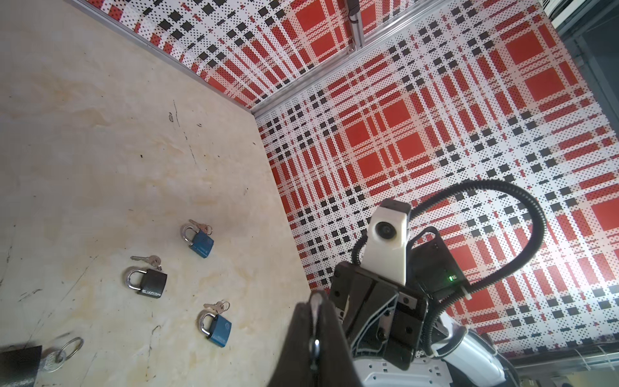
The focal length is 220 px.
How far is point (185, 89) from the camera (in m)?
0.53
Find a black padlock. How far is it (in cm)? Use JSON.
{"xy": [153, 278], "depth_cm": 31.0}
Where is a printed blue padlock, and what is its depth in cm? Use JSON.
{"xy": [218, 333], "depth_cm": 36.6}
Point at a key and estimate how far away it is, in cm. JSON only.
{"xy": [153, 260], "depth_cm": 32.9}
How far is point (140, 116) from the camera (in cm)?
39.7
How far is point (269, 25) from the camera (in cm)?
58.8
